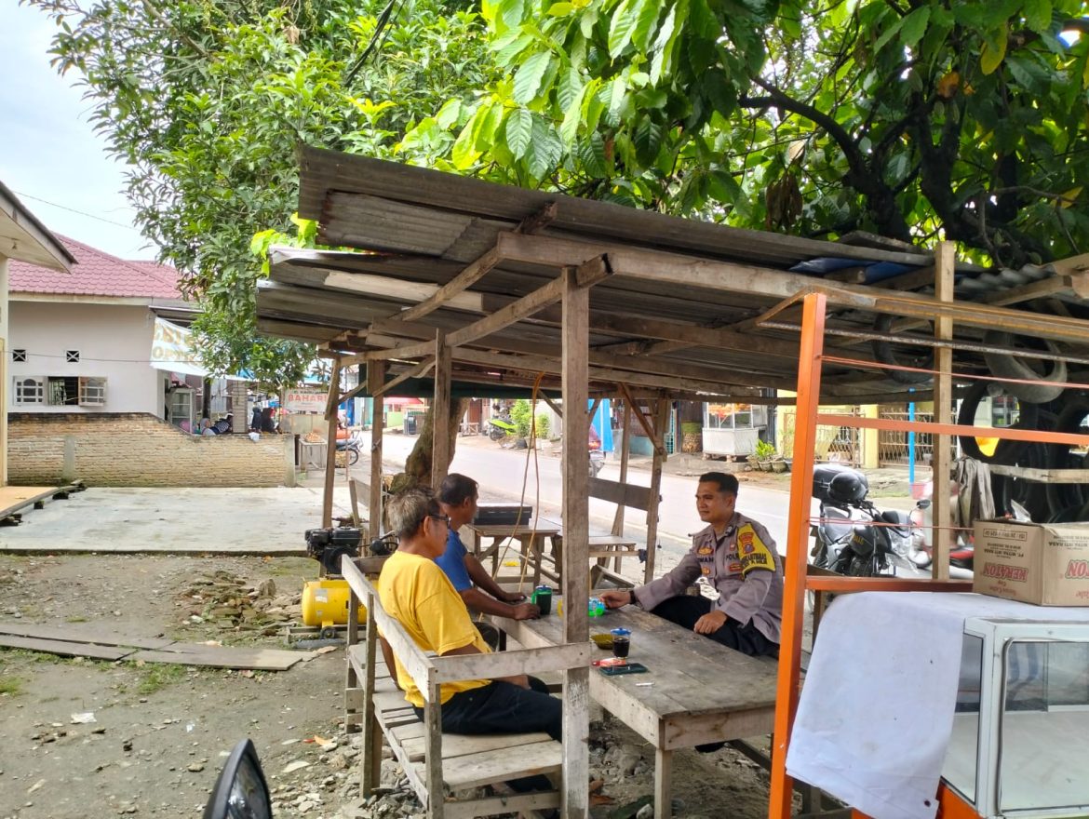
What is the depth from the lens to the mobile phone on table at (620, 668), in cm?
362.5
